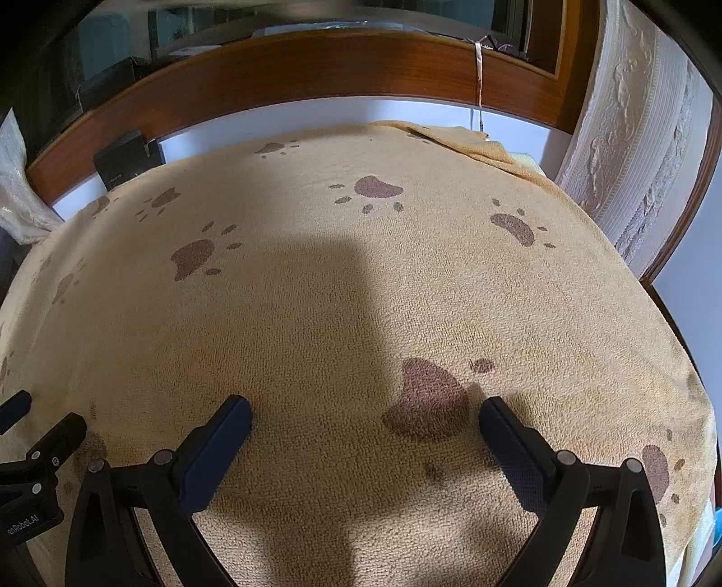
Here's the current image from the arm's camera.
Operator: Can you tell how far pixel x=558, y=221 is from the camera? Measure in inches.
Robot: 8.1 inches
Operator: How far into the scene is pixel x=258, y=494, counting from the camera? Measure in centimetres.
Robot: 8.7 centimetres
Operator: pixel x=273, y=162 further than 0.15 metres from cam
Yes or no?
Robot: Yes
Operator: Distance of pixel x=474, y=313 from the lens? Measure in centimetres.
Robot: 14.2 centimetres
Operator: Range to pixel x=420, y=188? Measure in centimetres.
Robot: 22.5 centimetres
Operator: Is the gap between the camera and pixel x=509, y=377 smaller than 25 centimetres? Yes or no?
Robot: Yes
